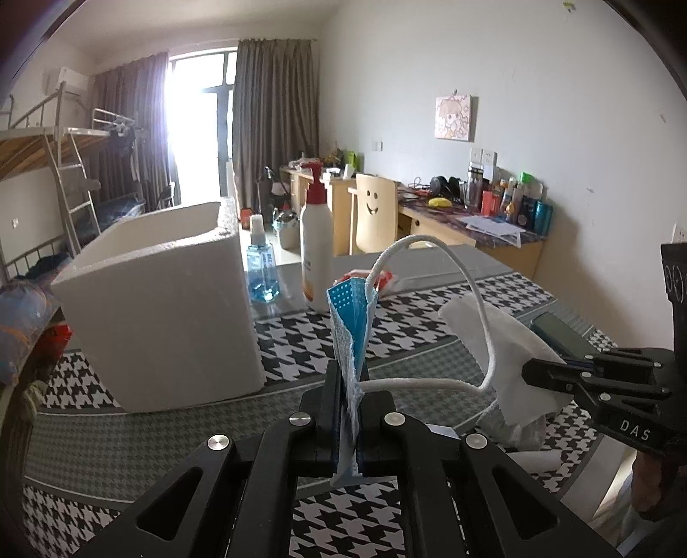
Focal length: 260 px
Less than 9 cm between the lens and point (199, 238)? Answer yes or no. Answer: no
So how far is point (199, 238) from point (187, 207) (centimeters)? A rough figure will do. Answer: 15 cm
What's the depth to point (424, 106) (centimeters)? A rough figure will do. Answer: 135 cm
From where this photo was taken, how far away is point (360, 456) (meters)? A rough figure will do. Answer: 0.07 m
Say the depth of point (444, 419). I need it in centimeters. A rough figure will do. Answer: 22 cm
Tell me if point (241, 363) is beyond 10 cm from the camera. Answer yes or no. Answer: yes
